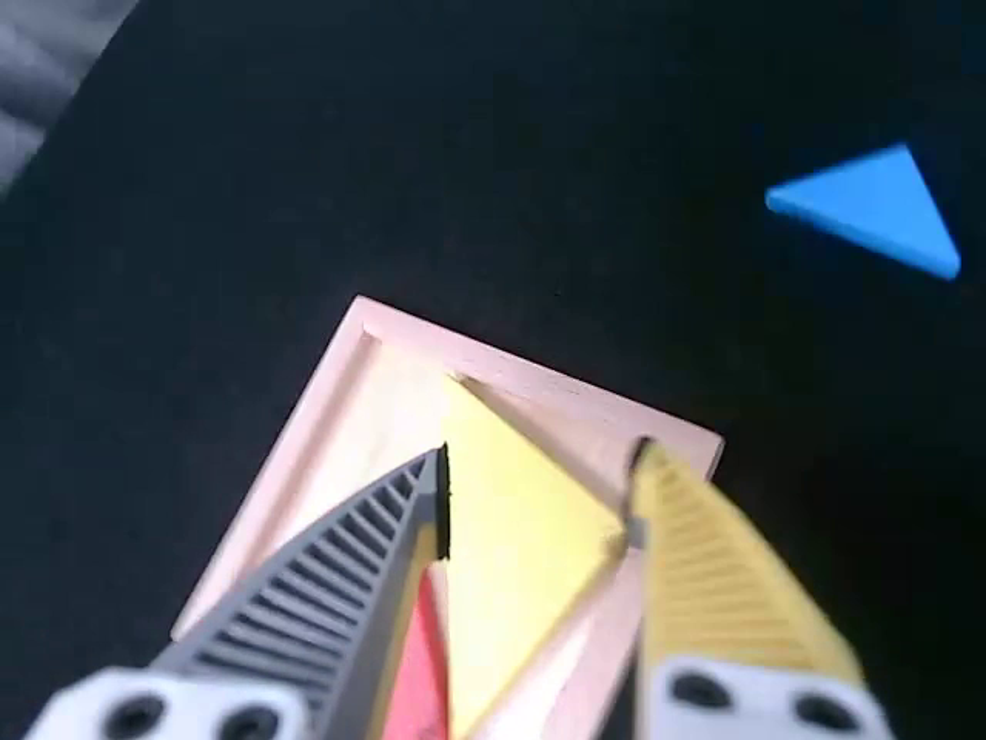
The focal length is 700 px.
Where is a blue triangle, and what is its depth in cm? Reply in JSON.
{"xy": [863, 208], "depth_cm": 18.1}
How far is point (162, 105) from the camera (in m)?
0.313
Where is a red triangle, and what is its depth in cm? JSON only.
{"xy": [413, 685], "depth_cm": 18.1}
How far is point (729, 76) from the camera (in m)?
0.215
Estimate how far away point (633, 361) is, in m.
0.196
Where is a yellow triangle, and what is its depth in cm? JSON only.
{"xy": [516, 526], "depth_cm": 19.0}
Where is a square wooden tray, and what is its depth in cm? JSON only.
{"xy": [316, 440], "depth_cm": 22.3}
